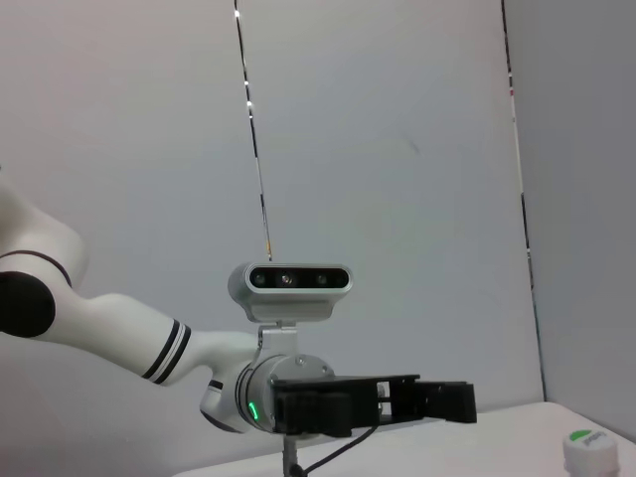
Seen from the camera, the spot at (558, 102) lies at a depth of 83.6 centimetres.
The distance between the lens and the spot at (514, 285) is 95.5 centimetres.
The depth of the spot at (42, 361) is 83.2 centimetres.
